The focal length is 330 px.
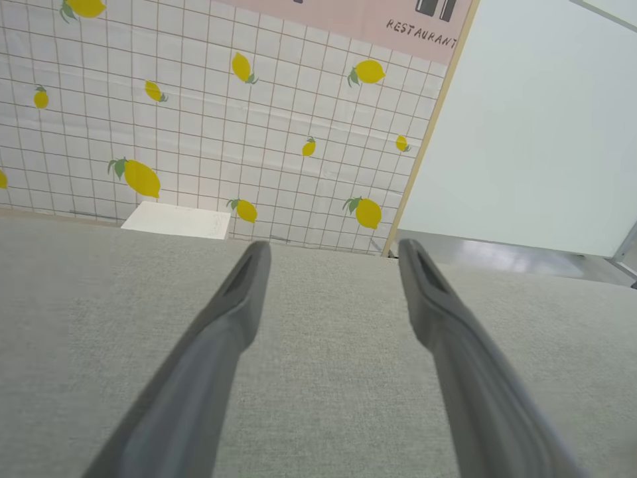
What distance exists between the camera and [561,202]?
1.180 meters

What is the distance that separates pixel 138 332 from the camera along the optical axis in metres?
0.229

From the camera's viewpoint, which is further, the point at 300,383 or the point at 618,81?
the point at 618,81

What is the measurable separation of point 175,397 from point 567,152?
1375 mm

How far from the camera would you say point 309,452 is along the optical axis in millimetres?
185

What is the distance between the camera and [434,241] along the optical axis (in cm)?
116.1

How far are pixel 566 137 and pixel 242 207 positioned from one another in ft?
3.505

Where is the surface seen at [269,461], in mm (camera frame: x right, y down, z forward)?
(-26, 119, 177)

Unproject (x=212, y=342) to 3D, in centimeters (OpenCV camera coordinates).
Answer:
(-2.4, 2.3, 7.5)

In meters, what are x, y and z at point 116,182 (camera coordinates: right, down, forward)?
(-0.476, -0.134, 0.763)

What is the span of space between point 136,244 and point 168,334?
0.424 feet

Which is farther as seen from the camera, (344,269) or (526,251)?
(526,251)

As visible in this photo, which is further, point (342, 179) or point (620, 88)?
point (620, 88)

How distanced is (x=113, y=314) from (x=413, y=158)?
747mm

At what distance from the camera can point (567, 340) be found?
0.333 m

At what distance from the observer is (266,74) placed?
685mm

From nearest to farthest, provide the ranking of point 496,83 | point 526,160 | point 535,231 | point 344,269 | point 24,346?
point 24,346 < point 344,269 < point 496,83 < point 526,160 < point 535,231

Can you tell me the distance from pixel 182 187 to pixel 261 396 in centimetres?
68.8

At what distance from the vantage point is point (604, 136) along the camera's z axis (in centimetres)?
106.2

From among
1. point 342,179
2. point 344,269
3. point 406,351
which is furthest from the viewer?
point 342,179

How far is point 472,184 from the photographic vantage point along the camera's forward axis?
1084 mm

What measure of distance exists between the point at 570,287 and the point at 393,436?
0.407 m

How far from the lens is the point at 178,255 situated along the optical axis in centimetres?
32.0
